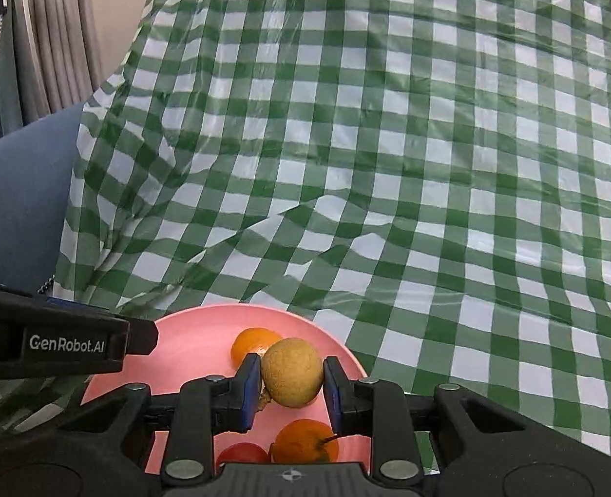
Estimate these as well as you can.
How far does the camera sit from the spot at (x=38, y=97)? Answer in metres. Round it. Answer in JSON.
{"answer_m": 0.58}
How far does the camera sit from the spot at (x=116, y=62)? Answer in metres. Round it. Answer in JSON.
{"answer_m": 0.79}
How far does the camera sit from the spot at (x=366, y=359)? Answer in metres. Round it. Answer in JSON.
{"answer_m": 0.28}
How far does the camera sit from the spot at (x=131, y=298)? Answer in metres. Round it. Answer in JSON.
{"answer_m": 0.32}
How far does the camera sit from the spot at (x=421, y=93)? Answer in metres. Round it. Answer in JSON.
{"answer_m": 0.43}
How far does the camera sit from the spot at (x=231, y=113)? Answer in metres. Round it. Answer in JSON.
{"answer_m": 0.47}
